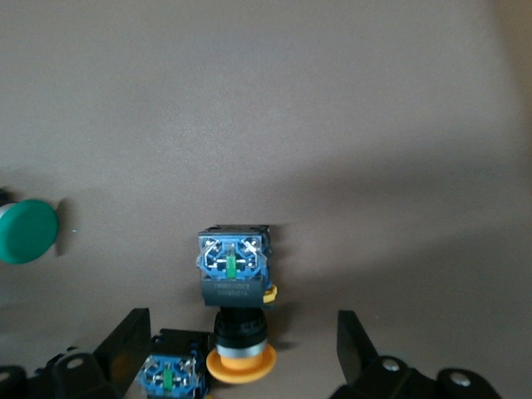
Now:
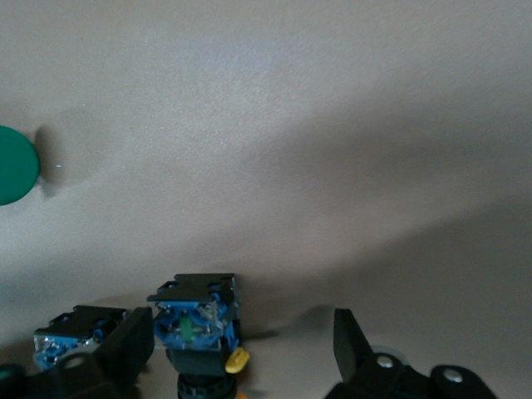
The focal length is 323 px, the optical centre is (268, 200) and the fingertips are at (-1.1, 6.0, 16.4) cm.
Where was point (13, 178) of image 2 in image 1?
[37, 241]
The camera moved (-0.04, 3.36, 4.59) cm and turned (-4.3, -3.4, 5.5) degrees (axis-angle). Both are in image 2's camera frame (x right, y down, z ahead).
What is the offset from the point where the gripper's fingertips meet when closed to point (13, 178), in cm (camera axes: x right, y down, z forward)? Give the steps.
Match in image 1: (37, 241)
Lens distortion: small
Corrected for the turn = (37, 241) rotated by (4.3, 3.4, -5.5) degrees = (70, 235)
Disparity in x = 70 − 13 = 57 px
Pixels from centre = 70 − 268 = -198 px
Depth = (focal length × move right − pixels from centre × move ahead) ÷ disparity = (323 × (-0.04) − (-198) × 4.59) ÷ 57 = (-12.92 − (-908.82)) ÷ 57 = 895.9 ÷ 57 = 15.7 cm
Right of the camera = (x − centre x) × depth ÷ focal length = (13 − 268) × 15.7 ÷ 323 = -12.4 cm
Down from the camera = (y − centre y) × depth ÷ focal length = (178 − 200) × 15.7 ÷ 323 = -1.1 cm
Offset = (right, down, depth) − fingertips = (-12.4, -1.1, 15.7) − (-1.1, 6.0, 16.4) = (-11.3, -7.1, -0.7) cm
Between the fingers? no
